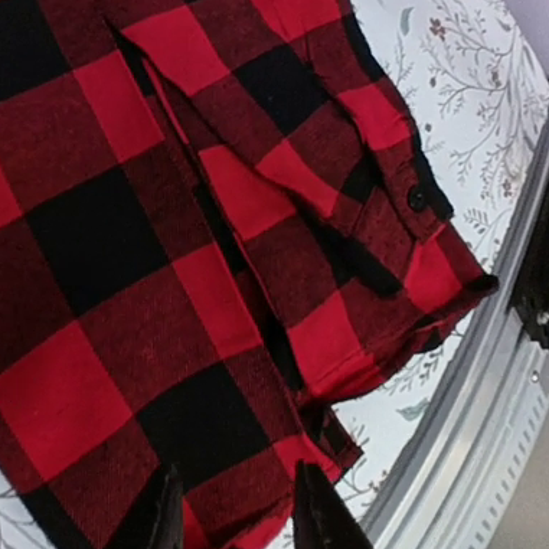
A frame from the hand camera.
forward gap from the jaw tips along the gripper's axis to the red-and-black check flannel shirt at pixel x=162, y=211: 9.9 centimetres
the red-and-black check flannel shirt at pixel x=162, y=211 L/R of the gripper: Left
